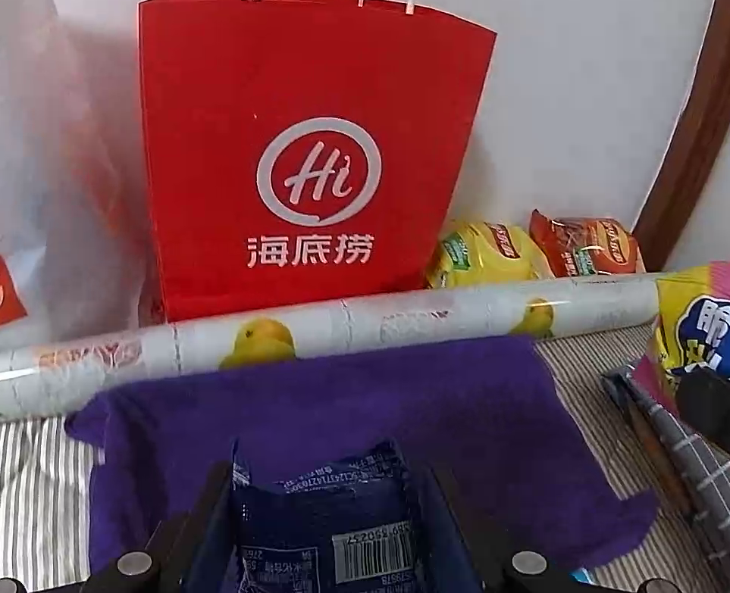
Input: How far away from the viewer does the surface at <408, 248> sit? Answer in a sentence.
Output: Its depth is about 37.5 cm.
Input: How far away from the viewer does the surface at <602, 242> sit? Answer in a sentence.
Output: Its depth is about 55.1 cm.
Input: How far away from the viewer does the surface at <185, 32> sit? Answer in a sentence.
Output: Its depth is about 21.1 cm.
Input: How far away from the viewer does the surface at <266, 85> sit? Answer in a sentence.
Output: Its depth is about 24.9 cm.
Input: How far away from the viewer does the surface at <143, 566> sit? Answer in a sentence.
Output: Its depth is about 6.5 cm.
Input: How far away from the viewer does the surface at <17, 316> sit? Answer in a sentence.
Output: Its depth is about 24.6 cm.
